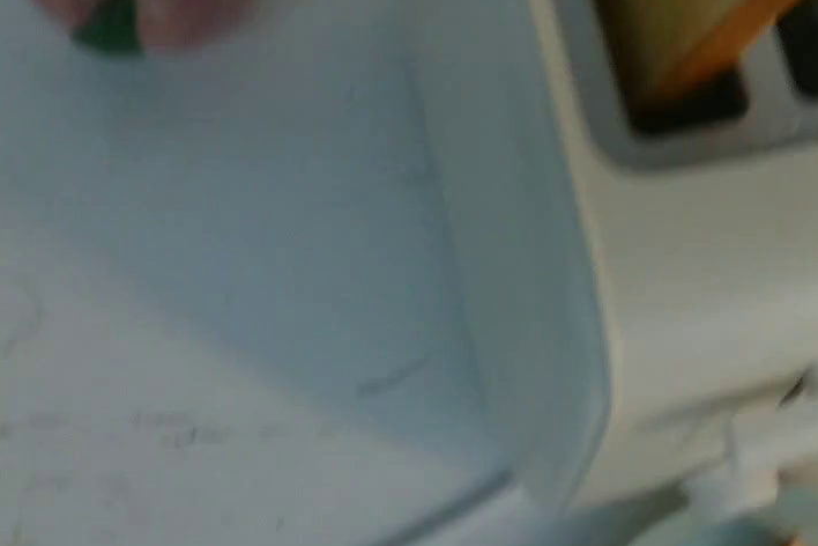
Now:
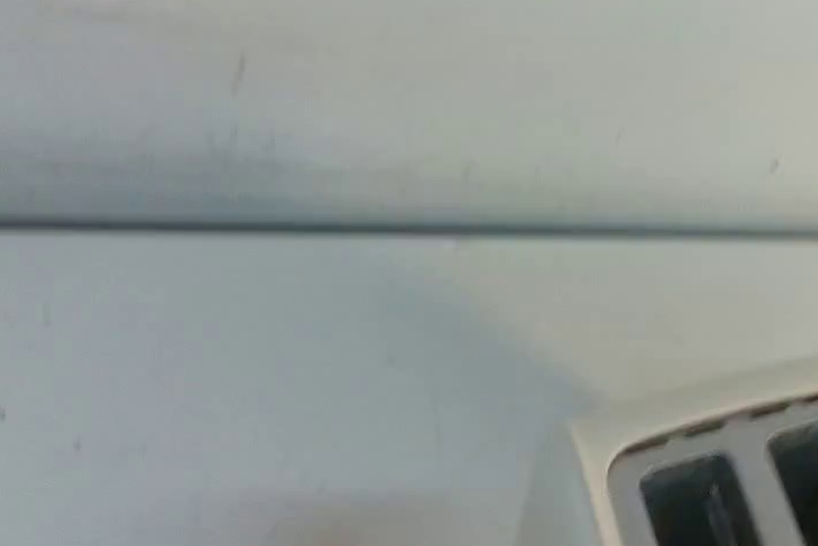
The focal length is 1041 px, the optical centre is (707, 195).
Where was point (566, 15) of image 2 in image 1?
out of view
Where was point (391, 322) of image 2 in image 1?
out of view
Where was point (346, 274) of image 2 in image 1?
out of view
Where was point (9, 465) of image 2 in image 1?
out of view
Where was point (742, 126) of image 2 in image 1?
out of view
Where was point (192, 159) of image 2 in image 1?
out of view
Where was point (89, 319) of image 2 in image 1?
out of view
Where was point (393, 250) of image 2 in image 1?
out of view
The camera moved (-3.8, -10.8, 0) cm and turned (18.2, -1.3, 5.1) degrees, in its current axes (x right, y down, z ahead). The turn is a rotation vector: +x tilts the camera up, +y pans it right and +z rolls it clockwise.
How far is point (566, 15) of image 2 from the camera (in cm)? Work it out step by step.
In image 1: out of view, so can't triangulate
Estimated depth ≈ 47.3 cm
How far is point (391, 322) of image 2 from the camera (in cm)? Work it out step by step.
In image 1: out of view, so can't triangulate
Estimated depth ≈ 50.3 cm
